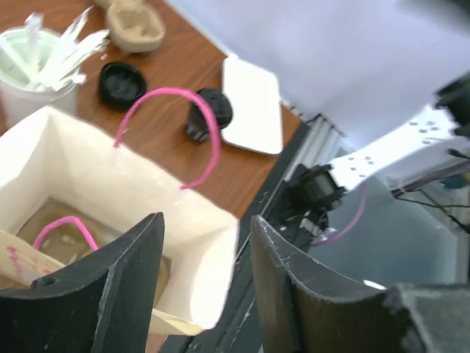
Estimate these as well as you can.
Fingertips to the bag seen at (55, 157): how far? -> Around 266 mm
